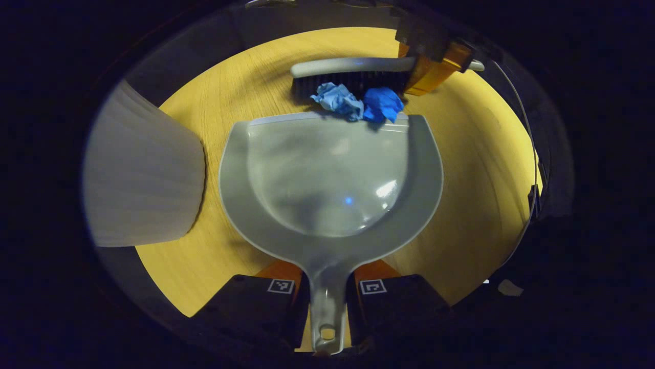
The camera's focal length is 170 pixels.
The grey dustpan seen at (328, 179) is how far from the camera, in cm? 14.2 centimeters
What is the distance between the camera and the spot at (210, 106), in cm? 15.9 centimeters
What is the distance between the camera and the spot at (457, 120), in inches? 5.7 inches
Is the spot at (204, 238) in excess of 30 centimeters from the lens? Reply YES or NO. NO
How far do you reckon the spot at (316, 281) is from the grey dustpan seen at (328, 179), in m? 0.093 meters
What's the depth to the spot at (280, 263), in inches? 4.1 inches
